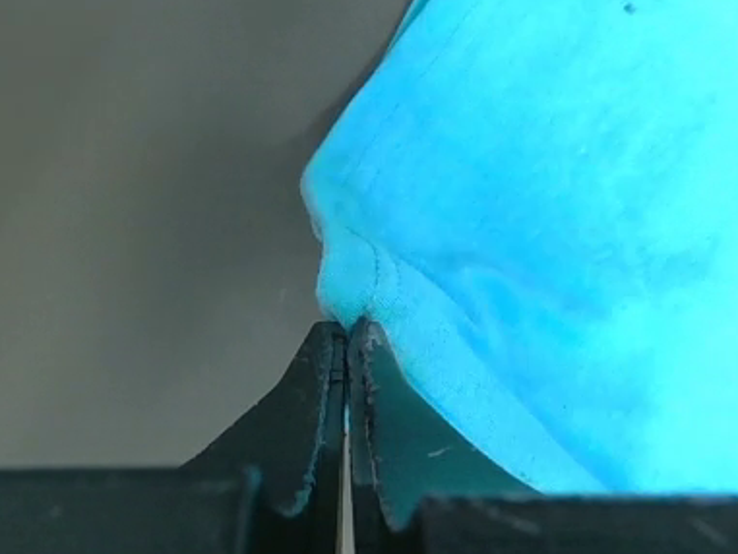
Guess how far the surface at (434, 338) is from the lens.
209 millimeters
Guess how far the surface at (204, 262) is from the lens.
205 millimeters
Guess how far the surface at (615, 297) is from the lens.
227 millimeters
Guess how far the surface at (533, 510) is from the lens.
34 millimeters
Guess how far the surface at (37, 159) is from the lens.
194 millimeters
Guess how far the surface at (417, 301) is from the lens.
208 millimeters
